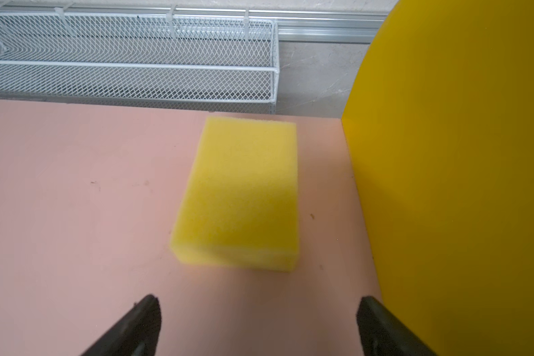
If a robot sorting these two by position mixed up its rule and ordered them right-to-left instead of left-to-right, which comes first, the yellow block located at x=470, y=118 or the thick yellow sponge?
The yellow block
If I drag the thick yellow sponge straight toward the yellow block located at x=470, y=118, which way does it move in the image, right or left?
Right
Judging sizes from this photo as if everything were the same distance away, would you underestimate or overestimate the size of the thick yellow sponge relative to the yellow block located at x=470, y=118?
Underestimate
To drag a selection box from the center of the yellow block located at x=470, y=118 to the center of the thick yellow sponge in top-origin pixel coordinates, would the y displacement be positive or negative?
Positive
